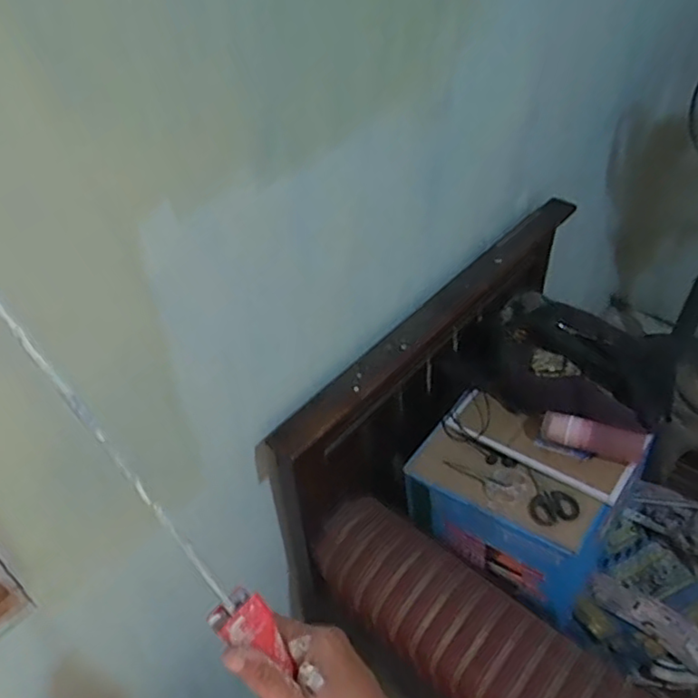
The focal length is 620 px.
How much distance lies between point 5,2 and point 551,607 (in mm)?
1065

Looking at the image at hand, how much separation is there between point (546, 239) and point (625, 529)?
2.014ft

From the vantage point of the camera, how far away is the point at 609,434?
96.9cm

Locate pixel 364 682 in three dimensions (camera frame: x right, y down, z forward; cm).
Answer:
(1.0, 21.8, 40.6)

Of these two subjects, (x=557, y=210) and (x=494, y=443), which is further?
(x=557, y=210)

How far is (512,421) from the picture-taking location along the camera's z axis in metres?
1.053

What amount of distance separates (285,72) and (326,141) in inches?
4.07

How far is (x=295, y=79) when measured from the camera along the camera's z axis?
2.230ft

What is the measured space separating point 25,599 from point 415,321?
2.227ft

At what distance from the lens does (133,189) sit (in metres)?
0.586

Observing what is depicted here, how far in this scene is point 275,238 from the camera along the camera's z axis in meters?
0.800

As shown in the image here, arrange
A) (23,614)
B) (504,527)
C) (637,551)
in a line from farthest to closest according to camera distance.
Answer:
1. (637,551)
2. (504,527)
3. (23,614)

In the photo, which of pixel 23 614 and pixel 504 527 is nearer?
pixel 23 614

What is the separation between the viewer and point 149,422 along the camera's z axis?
72.9 cm

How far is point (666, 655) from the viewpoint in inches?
39.73

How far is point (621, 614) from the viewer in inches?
41.57

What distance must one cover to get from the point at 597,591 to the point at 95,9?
110.8 centimetres

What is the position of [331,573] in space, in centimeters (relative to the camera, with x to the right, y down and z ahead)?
(-2.9, 37.0, 102.2)

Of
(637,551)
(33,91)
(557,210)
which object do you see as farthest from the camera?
(557,210)

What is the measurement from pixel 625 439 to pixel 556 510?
166mm

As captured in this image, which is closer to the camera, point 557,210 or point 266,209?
point 266,209

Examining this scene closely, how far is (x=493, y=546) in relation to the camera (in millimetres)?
1003

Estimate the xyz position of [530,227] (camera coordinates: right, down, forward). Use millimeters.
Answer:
(389, -261, 1327)
